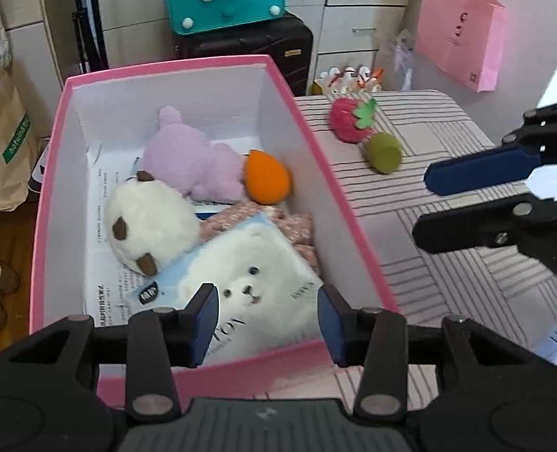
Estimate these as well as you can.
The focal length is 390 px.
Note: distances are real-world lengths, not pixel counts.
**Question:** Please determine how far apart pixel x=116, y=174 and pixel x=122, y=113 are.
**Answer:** roughly 6.6 cm

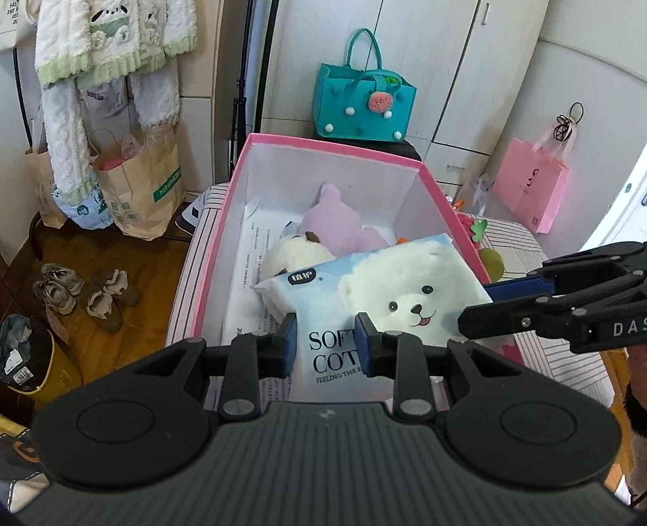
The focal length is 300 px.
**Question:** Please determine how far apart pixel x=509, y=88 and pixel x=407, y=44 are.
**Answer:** roughly 51.2 cm

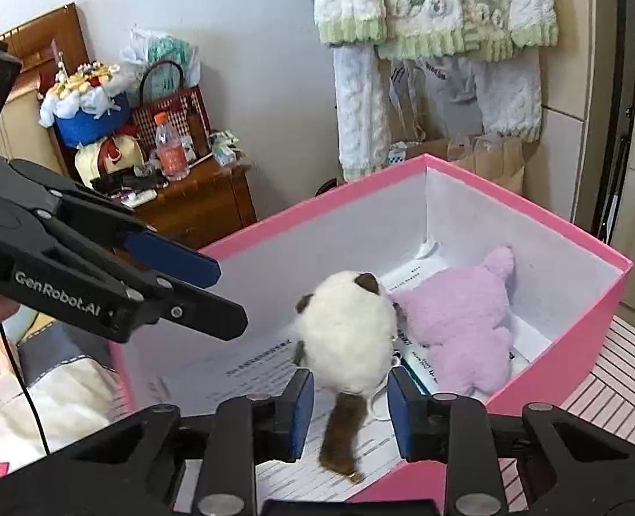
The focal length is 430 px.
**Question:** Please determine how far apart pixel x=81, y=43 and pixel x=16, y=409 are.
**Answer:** roughly 97.4 cm

